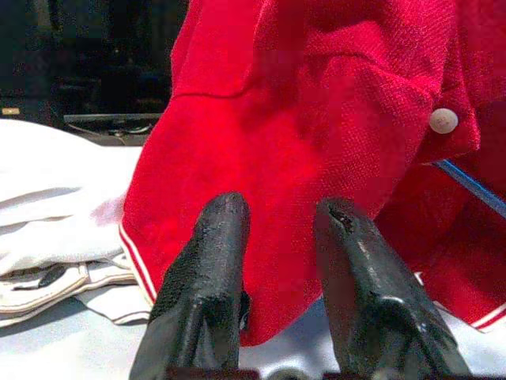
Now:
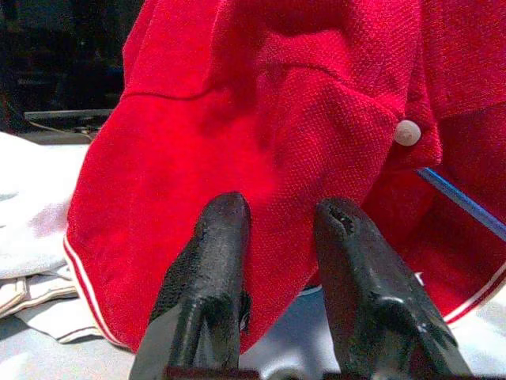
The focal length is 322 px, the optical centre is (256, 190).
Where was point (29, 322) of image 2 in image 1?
[88, 304]
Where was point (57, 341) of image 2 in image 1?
[112, 322]
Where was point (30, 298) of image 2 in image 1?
[90, 282]
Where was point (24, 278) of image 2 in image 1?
[85, 263]
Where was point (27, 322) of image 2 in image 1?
[86, 304]
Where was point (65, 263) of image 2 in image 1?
[121, 251]
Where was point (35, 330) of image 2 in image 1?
[93, 311]
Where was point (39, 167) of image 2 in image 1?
[98, 164]
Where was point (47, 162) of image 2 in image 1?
[104, 160]
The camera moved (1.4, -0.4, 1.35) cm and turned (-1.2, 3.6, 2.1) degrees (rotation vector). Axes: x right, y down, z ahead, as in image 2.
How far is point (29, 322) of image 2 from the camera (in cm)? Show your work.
Same point in image 1: (88, 304)
Lens distortion: small
Without the rotation = (88, 304) rotated by (1.2, -3.6, -2.1) degrees = (67, 307)
Shift in x = 67 - 29 = 38 px
Pixels from centre = 67 - 256 = -189 px
Depth = (focal length * move right - pixels from centre * move ahead) / shift = (322 * 1.4 - (-189) * 1.35) / 38 = (450.8 - (-255.15)) / 38 = 705.95 / 38 = 18.6 cm
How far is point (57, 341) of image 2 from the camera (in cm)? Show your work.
Same point in image 1: (112, 322)
Lens distortion: small
Without the rotation = (112, 322) rotated by (1.2, -3.6, -2.1) degrees = (93, 324)
Shift in x = 93 - 57 = 36 px
Pixels from centre = 93 - 256 = -163 px
Depth = (focal length * move right - pixels from centre * move ahead) / shift = (322 * 1.4 - (-163) * 1.35) / 36 = (450.8 - (-220.05)) / 36 = 670.85 / 36 = 18.6 cm
